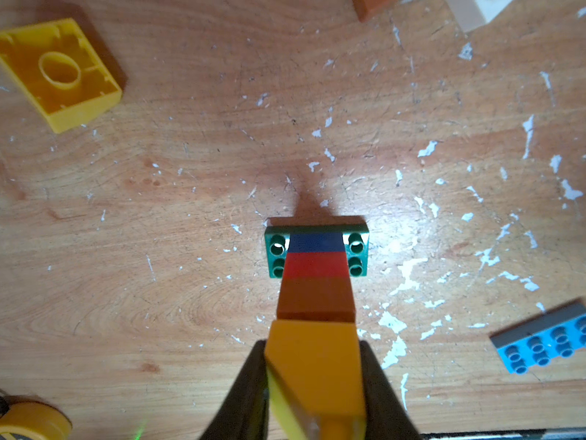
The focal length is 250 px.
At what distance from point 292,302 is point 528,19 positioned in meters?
0.160

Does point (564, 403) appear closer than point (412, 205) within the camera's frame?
No

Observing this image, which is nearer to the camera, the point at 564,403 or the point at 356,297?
the point at 356,297

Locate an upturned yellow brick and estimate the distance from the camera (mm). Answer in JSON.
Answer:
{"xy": [54, 72], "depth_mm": 116}

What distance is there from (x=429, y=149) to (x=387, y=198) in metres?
0.033

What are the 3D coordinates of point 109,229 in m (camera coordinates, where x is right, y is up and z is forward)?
(-0.120, -0.006, 0.171)

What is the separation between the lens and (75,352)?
8.96 inches

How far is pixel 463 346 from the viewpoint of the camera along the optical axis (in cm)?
19.0

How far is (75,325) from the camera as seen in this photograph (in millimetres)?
213

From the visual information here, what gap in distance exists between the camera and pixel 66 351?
8.95 inches

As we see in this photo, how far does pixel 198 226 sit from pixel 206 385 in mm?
156

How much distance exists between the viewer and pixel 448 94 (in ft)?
0.389

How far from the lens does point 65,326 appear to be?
8.46 inches

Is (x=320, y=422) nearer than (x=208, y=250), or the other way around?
(x=320, y=422)

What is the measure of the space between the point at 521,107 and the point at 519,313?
14.0cm

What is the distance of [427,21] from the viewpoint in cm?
10.7

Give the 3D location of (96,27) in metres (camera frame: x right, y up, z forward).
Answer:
(-0.095, 0.087, 0.123)

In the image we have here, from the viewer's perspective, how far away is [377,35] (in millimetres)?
112
